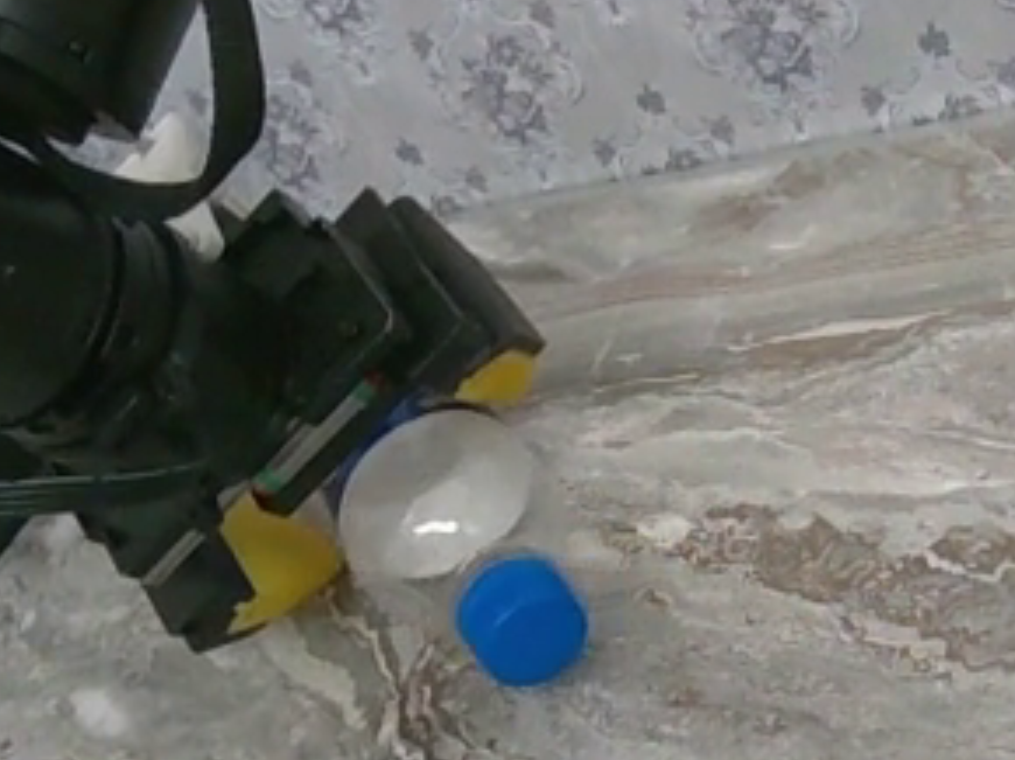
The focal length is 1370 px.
The blue cap located at (519, 618) is roughly 3.0cm across.
The photo places the blue cap located at (519, 618) at a depth of 34.9cm.
The distance between the lens and the bottle is 37.7cm.
